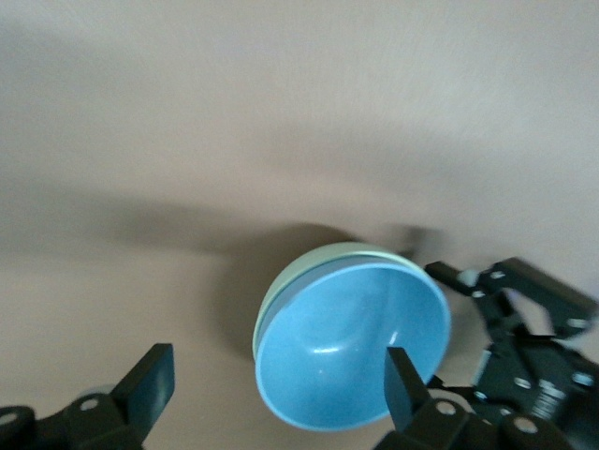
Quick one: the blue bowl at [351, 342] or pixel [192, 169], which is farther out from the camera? In terms of distance to the camera, between pixel [192, 169] and the blue bowl at [351, 342] the larger belongs to the blue bowl at [351, 342].
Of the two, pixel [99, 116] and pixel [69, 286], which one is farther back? Comparing pixel [69, 286] and pixel [99, 116], the more distant object is pixel [69, 286].
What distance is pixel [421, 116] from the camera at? The image puts pixel [421, 116] at a depth of 25.6 cm.
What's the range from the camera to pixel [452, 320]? Along the camera's viewing axis, pixel [452, 320] is 33.2 cm out.
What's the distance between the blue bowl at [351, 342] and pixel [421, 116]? Pixel [421, 116] lies at a distance from the blue bowl at [351, 342] of about 18.1 cm.
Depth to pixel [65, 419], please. The z-distance from the camera to pixel [65, 419] is 9.9 cm.
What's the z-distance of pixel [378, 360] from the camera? The estimated depth of pixel [378, 360] from the camera is 28.4 cm.
